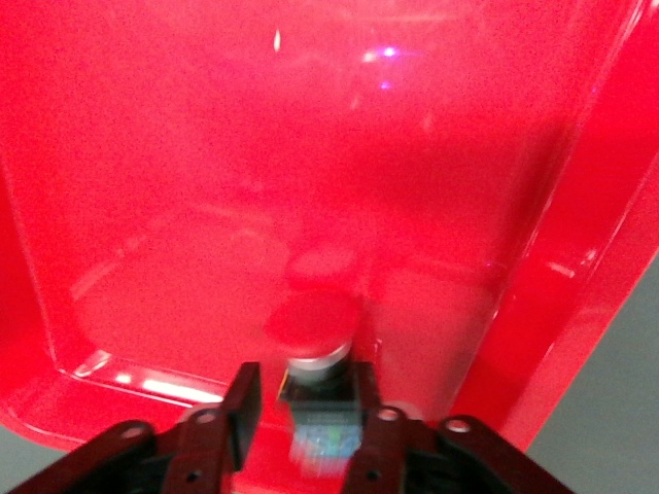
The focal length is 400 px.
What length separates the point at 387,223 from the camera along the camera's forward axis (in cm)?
15.6

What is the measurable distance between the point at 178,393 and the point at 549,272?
0.652 ft

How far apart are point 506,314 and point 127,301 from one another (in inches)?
6.93

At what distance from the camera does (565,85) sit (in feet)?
0.41

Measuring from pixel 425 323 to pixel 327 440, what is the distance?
0.215 ft

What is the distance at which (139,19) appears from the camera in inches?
5.23

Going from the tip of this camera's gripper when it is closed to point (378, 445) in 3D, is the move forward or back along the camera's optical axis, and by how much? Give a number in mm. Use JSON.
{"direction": "back", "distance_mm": 65}

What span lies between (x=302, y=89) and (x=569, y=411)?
189mm

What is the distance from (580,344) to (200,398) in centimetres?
19.0

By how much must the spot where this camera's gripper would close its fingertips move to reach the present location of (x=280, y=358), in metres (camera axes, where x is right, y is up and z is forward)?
(-0.016, 0.009, 0.034)

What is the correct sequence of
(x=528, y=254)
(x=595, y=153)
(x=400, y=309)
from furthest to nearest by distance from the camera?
(x=400, y=309)
(x=528, y=254)
(x=595, y=153)

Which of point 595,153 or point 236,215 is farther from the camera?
point 236,215

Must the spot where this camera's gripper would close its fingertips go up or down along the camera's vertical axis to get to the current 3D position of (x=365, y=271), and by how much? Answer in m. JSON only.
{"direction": "up", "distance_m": 0.054}

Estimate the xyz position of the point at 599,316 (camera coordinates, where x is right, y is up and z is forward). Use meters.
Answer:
(0.087, -0.021, 0.129)

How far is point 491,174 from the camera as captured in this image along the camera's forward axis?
5.55 inches

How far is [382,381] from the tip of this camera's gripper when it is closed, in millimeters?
48

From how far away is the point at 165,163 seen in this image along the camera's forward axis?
0.16 m

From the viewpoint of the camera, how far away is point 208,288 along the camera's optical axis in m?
0.18

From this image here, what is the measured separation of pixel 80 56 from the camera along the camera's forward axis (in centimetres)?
14.2

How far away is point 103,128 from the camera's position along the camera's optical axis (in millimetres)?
154

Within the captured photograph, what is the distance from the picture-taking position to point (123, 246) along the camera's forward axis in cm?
18.0

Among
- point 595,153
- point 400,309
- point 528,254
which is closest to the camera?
point 595,153

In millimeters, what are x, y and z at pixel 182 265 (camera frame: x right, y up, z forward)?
(-68, -6, 180)

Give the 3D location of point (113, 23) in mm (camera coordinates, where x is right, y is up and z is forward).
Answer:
(-75, 78, 135)

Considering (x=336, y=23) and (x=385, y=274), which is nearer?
(x=336, y=23)

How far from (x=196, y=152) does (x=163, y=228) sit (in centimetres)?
4.0

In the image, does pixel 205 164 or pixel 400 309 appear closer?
pixel 205 164
